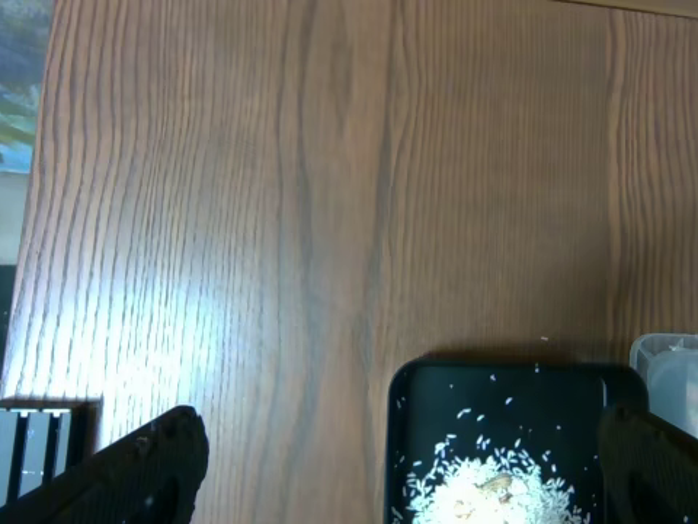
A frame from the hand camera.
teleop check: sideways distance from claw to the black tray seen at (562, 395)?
12.8 centimetres right.
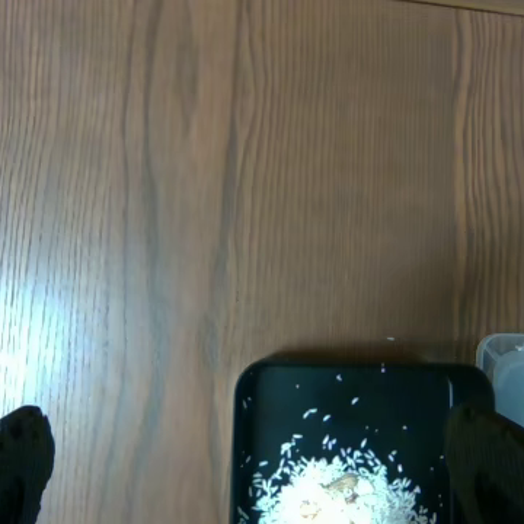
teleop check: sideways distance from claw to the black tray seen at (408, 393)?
12.8 centimetres right.
